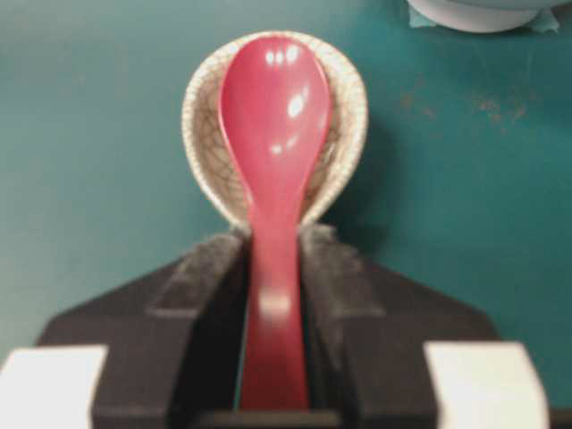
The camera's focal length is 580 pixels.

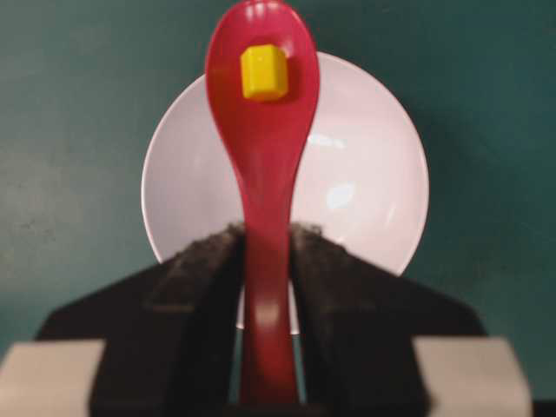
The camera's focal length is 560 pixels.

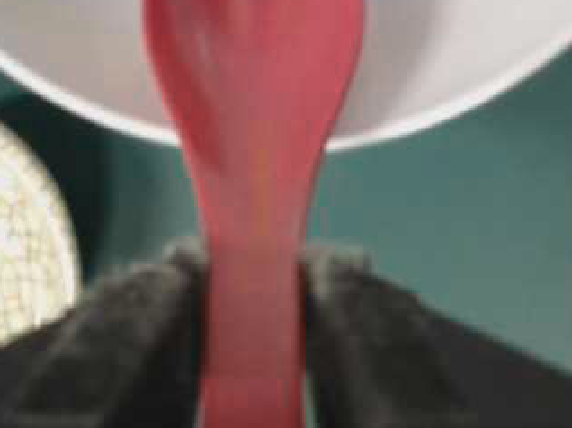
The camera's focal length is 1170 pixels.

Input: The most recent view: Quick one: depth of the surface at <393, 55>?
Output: 8.4 in
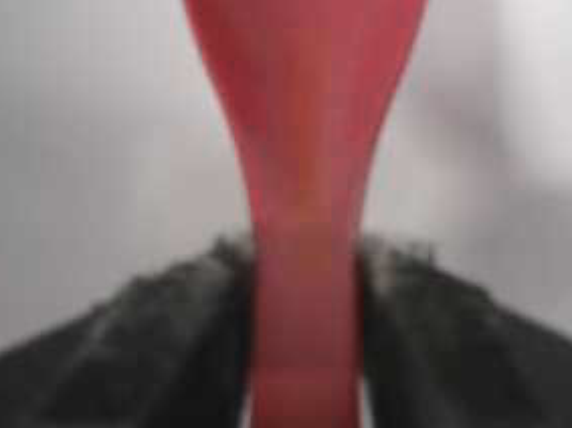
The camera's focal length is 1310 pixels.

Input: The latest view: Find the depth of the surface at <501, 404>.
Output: 3.7 in
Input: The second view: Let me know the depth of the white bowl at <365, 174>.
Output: 13.4 in
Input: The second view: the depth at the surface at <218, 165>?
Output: 13.9 in
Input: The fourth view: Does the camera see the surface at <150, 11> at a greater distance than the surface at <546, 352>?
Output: yes
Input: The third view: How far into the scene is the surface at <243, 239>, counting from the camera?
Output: 6.5 in
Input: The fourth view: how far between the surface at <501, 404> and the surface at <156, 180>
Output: 5.1 in
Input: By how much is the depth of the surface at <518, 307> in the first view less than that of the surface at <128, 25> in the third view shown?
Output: 1.4 in
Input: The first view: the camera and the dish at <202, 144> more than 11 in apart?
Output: no
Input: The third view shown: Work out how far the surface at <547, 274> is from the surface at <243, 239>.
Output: 5.0 in
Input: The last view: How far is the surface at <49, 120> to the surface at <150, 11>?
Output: 1.0 in
